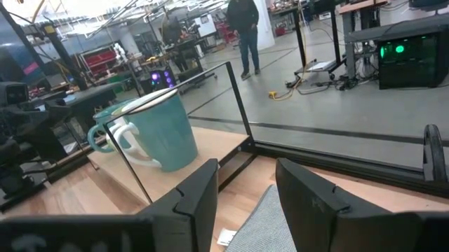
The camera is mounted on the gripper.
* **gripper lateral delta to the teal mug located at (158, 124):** Left 11.1 centimetres.
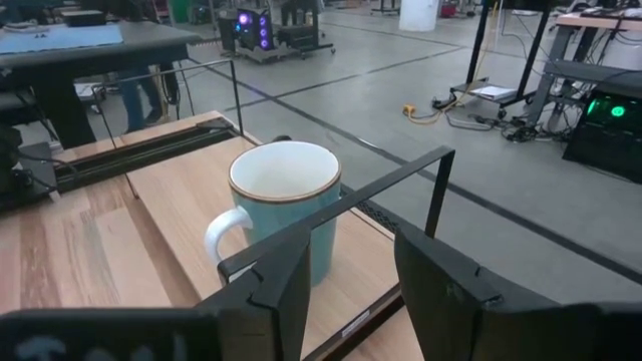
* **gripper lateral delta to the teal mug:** Left 4.4 centimetres.
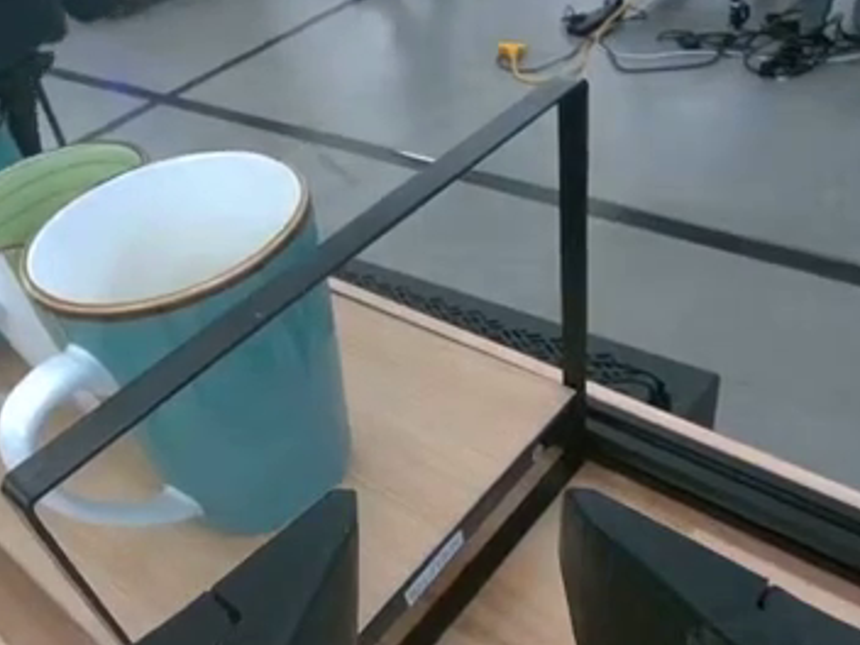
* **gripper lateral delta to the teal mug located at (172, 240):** Left 8.3 centimetres.
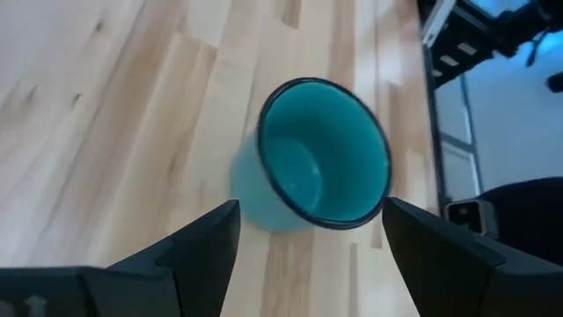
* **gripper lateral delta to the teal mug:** Right 1.8 centimetres.
